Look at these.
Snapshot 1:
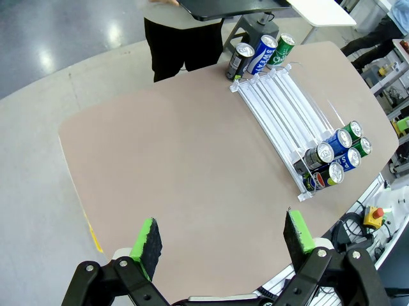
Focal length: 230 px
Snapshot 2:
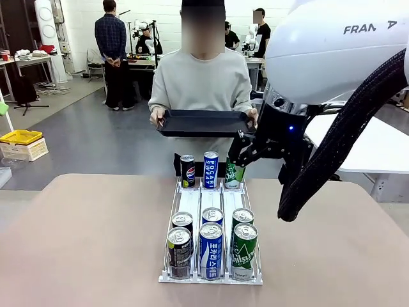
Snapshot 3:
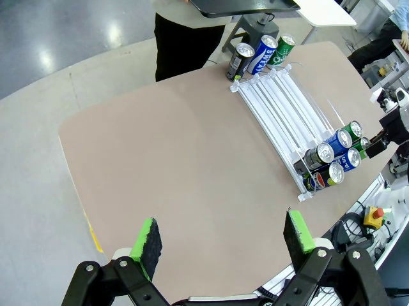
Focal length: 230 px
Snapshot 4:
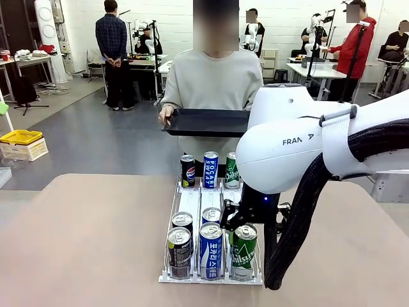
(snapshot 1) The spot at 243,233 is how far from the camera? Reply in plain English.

The distance between the lens and the spot at 243,233 is 525 millimetres.

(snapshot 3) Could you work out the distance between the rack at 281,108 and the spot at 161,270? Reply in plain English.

distance from the rack at 281,108 to the spot at 161,270 is roughly 548 millimetres

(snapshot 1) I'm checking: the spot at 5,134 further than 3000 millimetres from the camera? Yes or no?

no

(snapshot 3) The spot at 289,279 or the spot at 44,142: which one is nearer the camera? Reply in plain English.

Between the spot at 289,279 and the spot at 44,142, the one that comes first in depth is the spot at 289,279.

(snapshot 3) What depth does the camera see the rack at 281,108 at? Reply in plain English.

Relative to the camera, the rack at 281,108 sits at a depth of 661 millimetres.

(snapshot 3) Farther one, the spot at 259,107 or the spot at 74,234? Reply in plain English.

Checking the spot at 259,107 against the spot at 74,234, the farther from the camera turns out to be the spot at 74,234.

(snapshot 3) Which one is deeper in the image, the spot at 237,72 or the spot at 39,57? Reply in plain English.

Comparing how far the spot at 39,57 and the spot at 237,72 are from the camera, the farther is the spot at 39,57.

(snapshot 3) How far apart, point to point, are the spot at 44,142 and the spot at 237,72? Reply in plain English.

The estimated distance from the spot at 237,72 to the spot at 44,142 is 1350 millimetres.

